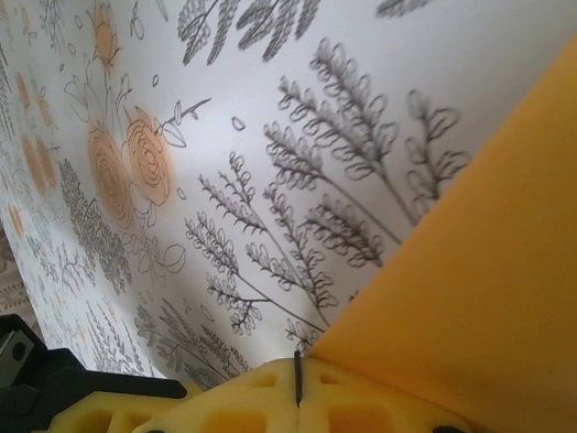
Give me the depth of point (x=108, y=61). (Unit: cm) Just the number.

12.9

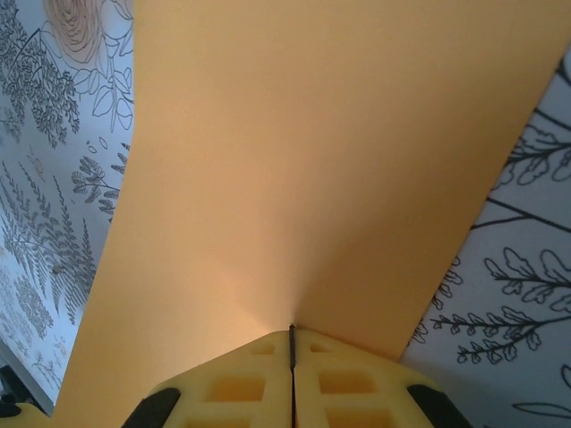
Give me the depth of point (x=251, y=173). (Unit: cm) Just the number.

8.6

